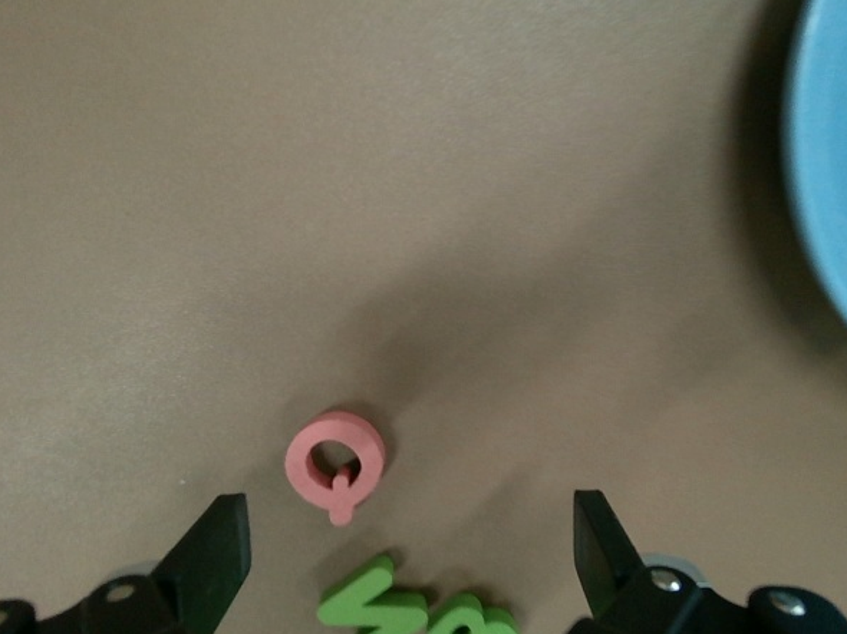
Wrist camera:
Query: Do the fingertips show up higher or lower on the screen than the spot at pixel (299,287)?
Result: Lower.
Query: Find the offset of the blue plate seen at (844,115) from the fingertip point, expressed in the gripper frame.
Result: Right by 134 millimeters, up by 116 millimeters, forward by 20 millimeters.
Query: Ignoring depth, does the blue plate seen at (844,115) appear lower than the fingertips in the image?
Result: No.
